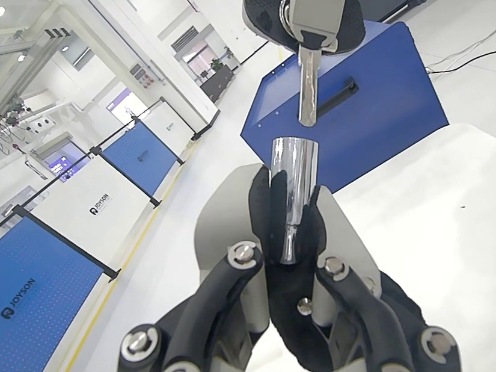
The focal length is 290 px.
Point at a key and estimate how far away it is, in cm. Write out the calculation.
Position in the image: (305, 80)
Edge pixels: (309, 50), (309, 126)
Size in the image = 126 - 50 = 76 px
Real size: about 3.3 cm
Distance = focal length * real size / size in the image = 290 * 3.3 / 76 = 12.6 cm
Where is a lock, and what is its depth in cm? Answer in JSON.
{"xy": [293, 173], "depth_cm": 11.8}
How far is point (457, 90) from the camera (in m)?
1.786
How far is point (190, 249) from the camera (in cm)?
248.2
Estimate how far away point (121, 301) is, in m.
2.604
